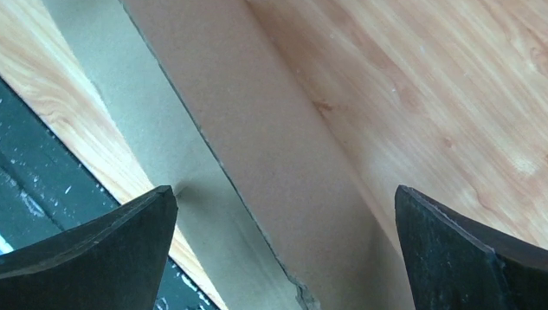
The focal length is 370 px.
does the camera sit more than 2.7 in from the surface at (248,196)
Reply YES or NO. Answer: YES
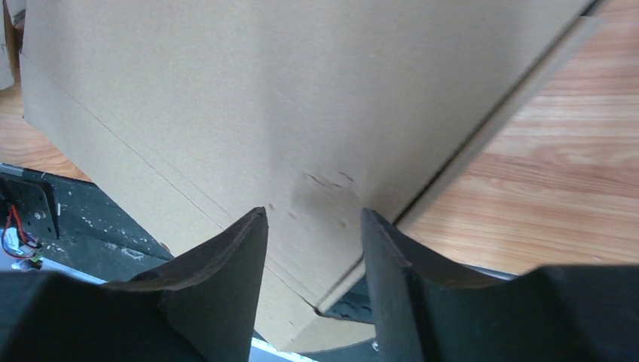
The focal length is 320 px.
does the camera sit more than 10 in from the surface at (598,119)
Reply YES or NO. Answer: NO
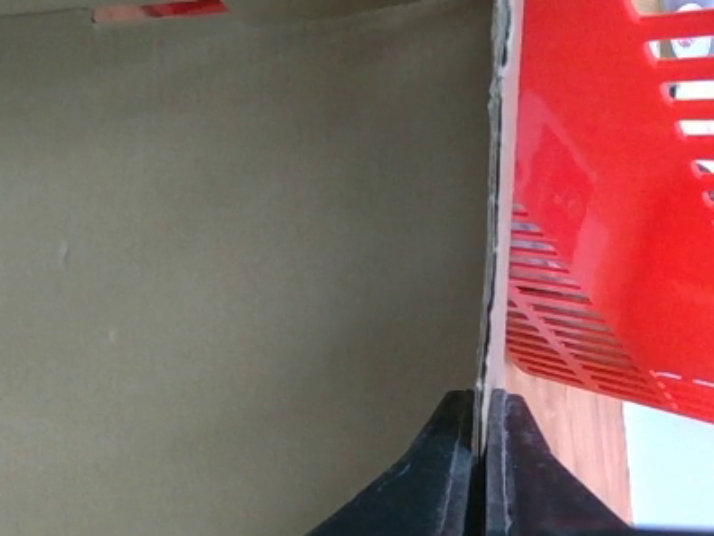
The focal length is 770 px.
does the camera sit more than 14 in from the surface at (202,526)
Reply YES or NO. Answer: NO
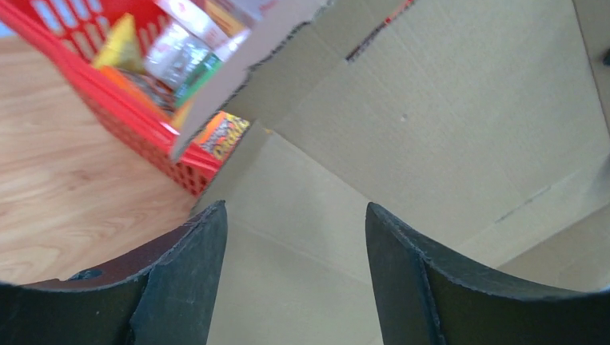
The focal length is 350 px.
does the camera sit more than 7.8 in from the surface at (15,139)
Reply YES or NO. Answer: YES
